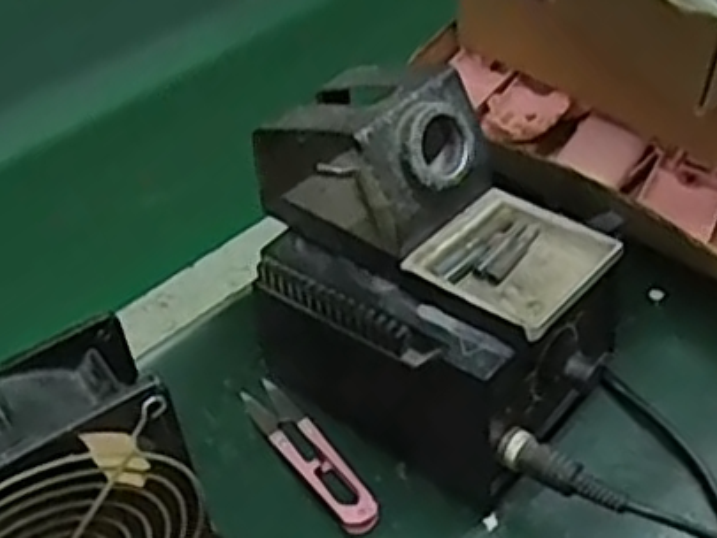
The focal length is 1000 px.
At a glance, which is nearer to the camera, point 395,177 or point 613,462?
point 395,177

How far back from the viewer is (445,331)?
430 millimetres

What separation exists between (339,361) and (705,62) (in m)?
0.24

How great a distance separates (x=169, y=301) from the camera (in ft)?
1.85

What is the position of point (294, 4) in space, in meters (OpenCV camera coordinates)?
(-0.054, -0.225, 0.844)

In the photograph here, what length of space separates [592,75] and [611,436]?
0.23 meters

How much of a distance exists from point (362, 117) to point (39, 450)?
8.13 inches

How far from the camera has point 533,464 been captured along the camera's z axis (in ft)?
1.45

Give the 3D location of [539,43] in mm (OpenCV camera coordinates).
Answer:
(114, -143, 634)

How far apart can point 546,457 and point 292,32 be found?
0.49 m

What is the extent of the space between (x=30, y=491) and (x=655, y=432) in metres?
0.32

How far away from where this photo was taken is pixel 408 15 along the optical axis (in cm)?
75.0

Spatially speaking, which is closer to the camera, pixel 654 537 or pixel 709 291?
pixel 654 537

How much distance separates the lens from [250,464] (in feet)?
1.60

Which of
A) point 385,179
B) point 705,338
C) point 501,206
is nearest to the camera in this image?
point 385,179

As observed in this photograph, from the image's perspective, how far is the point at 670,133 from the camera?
591mm

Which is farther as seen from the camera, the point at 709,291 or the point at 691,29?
the point at 709,291

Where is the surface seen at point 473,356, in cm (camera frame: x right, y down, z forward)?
(4.7, 3.6, 41.3)

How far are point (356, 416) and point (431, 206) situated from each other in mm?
130

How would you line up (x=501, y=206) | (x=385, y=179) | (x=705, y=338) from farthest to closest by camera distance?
(x=705, y=338) > (x=501, y=206) > (x=385, y=179)

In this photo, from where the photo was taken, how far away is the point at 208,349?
21.38 inches

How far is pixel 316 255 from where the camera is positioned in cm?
47.5

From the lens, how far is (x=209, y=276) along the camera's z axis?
58.2 cm
